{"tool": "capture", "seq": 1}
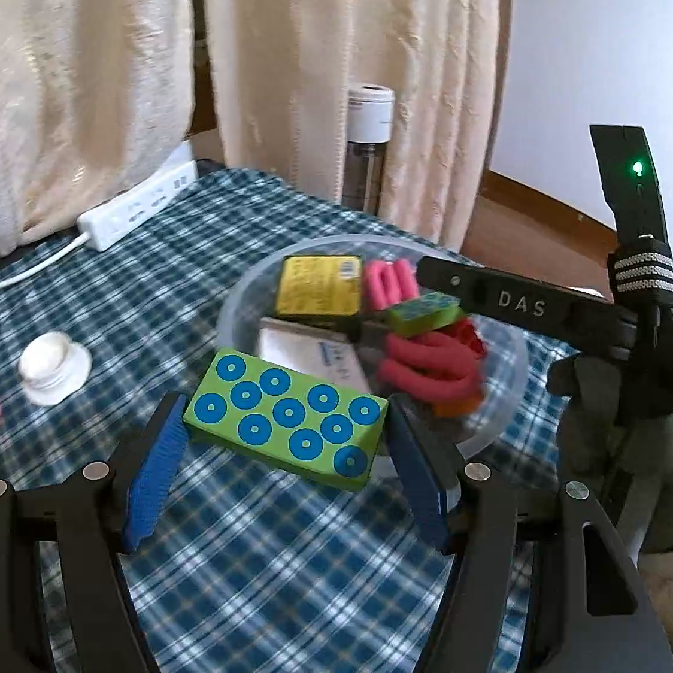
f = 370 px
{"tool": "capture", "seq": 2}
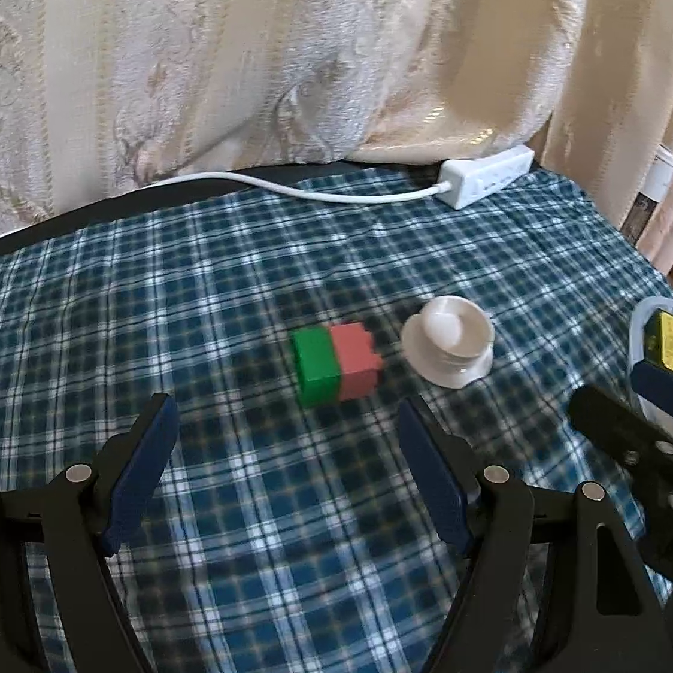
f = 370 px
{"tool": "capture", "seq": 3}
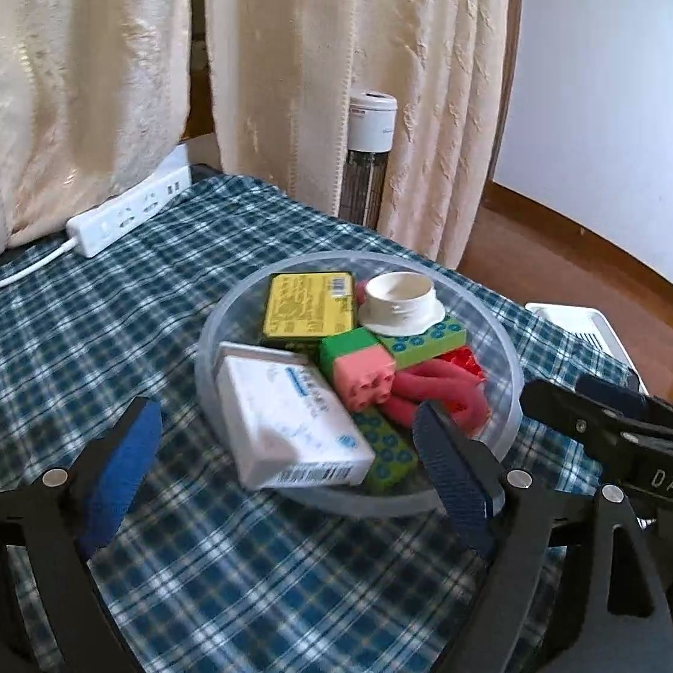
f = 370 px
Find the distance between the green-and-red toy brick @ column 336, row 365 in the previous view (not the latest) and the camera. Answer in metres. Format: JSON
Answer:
{"value_m": 0.185}
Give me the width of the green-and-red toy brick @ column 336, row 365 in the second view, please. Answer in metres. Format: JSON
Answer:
{"value_m": 0.044}
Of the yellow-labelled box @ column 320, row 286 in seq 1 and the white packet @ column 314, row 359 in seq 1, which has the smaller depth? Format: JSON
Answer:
{"value": "white packet"}
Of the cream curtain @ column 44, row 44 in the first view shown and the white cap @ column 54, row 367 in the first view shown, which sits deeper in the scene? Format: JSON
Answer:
{"value": "cream curtain"}
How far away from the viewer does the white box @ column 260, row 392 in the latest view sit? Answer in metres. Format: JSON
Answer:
{"value_m": 0.190}
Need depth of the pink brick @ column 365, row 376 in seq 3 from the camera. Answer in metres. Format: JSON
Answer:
{"value_m": 0.204}
